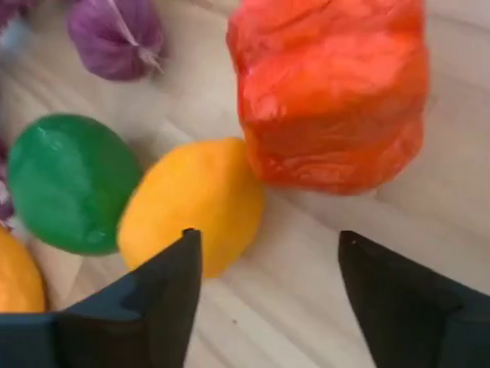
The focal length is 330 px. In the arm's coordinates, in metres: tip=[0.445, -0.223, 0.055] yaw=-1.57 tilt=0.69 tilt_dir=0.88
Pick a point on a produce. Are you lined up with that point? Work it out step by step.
Produce: at (199, 192)
Where the gripper would land if lowered straight down: (326, 233)
Offset right in the image ≈ -0.033 m
Offset up in the image ≈ 0.018 m
Image right, in the arm's axes = (cos(yaw), sin(yaw)) = (cos(-1.57), sin(-1.57)) = (0.001, -1.000)
Image up, in the arm's axes = (-sin(yaw), cos(yaw)) = (1.000, 0.001)
Move = offset right * image right + offset up * image up = -0.033 * (0.001, -1.000) + 0.018 * (1.000, 0.001) = (0.018, 0.033) m
New position = tip + move = (0.445, -0.223) + (0.018, 0.033) = (0.463, -0.190) m
Distance to move = sqrt(0.018^2 + 0.033^2) = 0.038 m
Lined up (within 0.02 m)? 0.038 >= 0.02, so no
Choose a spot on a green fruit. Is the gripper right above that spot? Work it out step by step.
Green fruit: at (75, 172)
Where the gripper would land if lowered straight down: (326, 233)
Offset right in the image ≈ -0.103 m
Offset up in the image ≈ 0.029 m
Image right, in the arm's axes = (cos(yaw), sin(yaw)) = (cos(-1.57), sin(-1.57)) = (0.001, -1.000)
Image up, in the arm's axes = (-sin(yaw), cos(yaw)) = (1.000, 0.001)
Move = offset right * image right + offset up * image up = -0.103 * (0.001, -1.000) + 0.029 * (1.000, 0.001) = (0.029, 0.103) m
New position = tip + move = (0.445, -0.223) + (0.029, 0.103) = (0.474, -0.120) m
Distance to move = sqrt(0.029^2 + 0.103^2) = 0.107 m
Lined up (within 0.02 m)? 0.107 >= 0.02, so no
